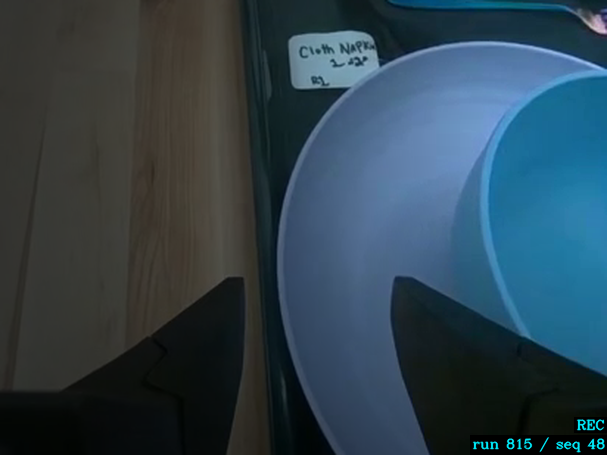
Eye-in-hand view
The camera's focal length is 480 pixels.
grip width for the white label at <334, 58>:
50 millimetres.
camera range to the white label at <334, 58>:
268 millimetres.
